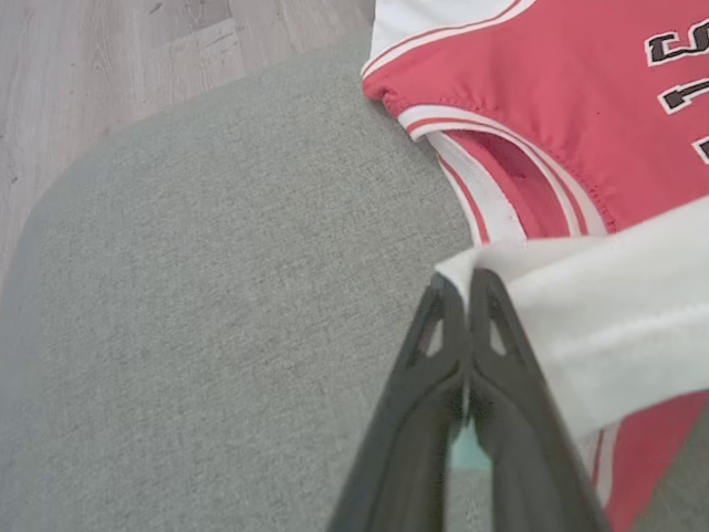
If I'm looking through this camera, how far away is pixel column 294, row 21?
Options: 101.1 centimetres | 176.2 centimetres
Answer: 101.1 centimetres
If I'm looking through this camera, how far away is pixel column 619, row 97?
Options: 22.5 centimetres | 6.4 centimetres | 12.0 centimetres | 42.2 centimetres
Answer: 22.5 centimetres
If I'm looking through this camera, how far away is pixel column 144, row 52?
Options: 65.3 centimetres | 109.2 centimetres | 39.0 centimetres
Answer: 109.2 centimetres
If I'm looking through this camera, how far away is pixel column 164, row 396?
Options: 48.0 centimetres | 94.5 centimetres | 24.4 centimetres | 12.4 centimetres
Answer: 24.4 centimetres
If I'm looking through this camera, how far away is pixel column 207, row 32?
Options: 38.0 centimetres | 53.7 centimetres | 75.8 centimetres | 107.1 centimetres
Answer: 107.1 centimetres
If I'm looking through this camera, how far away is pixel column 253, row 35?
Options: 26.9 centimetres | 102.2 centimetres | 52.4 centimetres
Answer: 102.2 centimetres
